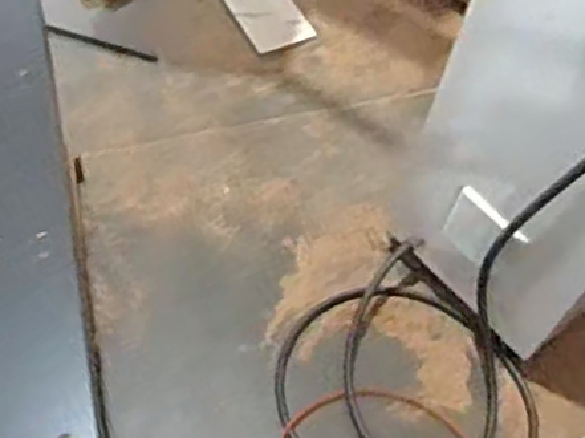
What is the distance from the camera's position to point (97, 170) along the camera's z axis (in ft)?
5.95

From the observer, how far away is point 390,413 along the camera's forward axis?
5.271 feet

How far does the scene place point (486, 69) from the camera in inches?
52.71

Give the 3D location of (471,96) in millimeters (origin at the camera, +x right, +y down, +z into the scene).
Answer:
(286, -194, 1389)

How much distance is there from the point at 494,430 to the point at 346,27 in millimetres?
1128

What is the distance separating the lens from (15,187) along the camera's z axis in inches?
44.39

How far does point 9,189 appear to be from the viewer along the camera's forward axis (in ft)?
3.69

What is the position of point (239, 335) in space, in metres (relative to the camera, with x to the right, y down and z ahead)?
(-0.110, 0.240, 1.690)

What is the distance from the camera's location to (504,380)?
5.480 feet

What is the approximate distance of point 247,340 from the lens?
1.69 metres

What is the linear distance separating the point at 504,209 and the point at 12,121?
2.695 feet

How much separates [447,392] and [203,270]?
560 mm

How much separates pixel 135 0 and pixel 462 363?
1.27 meters

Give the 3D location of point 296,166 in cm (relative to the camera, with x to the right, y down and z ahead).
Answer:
(0.6, -11.3, 186.7)

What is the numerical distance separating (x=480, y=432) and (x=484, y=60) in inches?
28.16

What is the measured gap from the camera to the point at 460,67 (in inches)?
54.58

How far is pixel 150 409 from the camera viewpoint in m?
1.57
